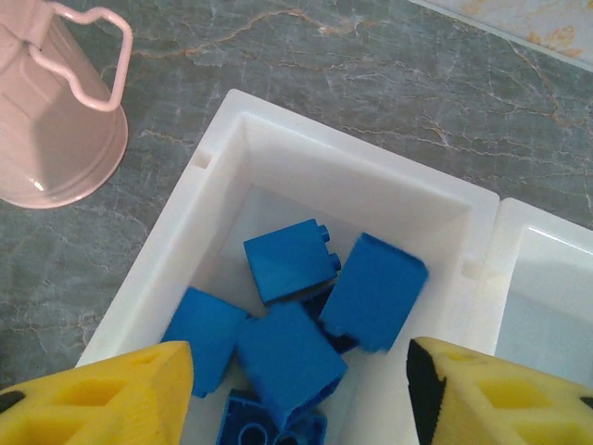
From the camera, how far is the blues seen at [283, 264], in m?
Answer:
0.178
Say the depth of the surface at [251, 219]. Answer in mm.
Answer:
215
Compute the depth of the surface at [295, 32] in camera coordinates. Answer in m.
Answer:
0.258
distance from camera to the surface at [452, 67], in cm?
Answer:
25.8
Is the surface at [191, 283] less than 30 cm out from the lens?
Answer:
yes
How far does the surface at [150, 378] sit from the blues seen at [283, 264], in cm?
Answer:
10.9
